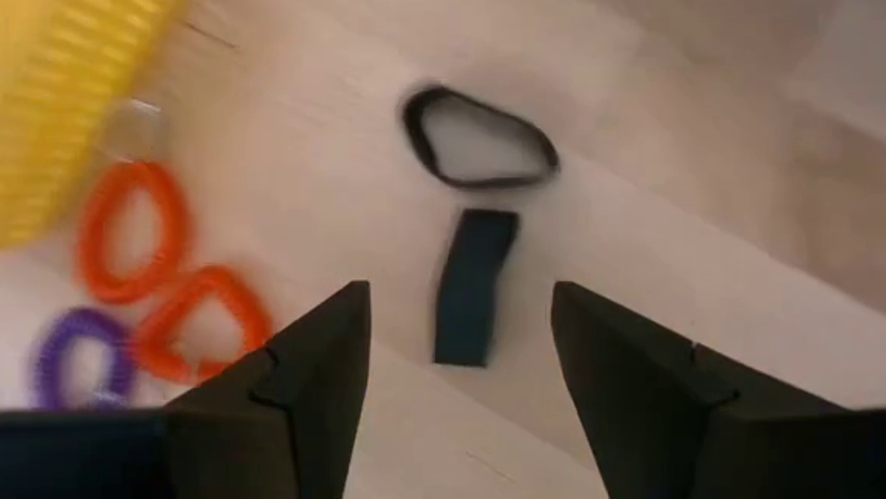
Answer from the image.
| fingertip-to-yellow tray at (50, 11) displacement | left: 0.116 meters / up: 0.061 meters / forward: 0.056 meters |
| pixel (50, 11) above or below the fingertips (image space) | above |
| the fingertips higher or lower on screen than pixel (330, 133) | lower |
